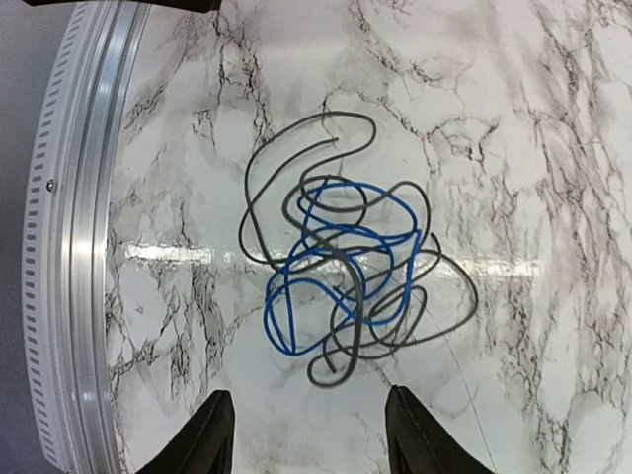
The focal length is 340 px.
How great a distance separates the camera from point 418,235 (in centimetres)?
17.0

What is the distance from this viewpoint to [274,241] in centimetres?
18.6

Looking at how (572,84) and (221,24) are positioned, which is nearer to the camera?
(572,84)

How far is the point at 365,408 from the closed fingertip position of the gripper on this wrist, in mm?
91

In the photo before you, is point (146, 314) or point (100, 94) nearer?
point (146, 314)

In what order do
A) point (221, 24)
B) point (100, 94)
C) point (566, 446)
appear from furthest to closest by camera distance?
1. point (100, 94)
2. point (221, 24)
3. point (566, 446)

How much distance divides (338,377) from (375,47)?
0.191 meters

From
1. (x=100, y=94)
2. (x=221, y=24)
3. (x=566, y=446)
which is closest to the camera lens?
(x=566, y=446)

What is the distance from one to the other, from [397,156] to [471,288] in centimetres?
8.0

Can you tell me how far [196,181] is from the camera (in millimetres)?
199

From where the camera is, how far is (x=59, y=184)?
0.762ft

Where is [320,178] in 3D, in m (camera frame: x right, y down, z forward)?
(0.007, -0.030, 0.183)

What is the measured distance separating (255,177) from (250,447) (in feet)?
0.539

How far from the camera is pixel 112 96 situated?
226 mm

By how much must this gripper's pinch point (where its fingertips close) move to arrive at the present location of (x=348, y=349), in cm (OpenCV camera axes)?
(2.0, 0.9, 7.9)

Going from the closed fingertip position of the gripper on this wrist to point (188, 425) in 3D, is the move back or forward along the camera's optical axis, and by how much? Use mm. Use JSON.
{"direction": "back", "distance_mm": 21}

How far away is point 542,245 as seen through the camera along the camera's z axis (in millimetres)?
154

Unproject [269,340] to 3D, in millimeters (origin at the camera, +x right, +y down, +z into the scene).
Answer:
(-22, 59, 182)

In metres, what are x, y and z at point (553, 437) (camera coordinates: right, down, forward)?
(0.147, 0.122, 0.142)

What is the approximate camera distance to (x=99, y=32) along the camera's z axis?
0.787 feet

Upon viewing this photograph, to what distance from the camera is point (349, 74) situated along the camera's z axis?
183mm

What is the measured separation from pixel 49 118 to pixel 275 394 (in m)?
0.307

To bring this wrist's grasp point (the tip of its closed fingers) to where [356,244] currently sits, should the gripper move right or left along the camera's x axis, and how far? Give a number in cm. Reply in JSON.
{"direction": "right", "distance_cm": 2.4}

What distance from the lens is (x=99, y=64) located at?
234 mm

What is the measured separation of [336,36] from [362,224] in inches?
4.68

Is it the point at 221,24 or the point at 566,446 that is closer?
the point at 566,446

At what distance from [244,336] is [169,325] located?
0.052 meters
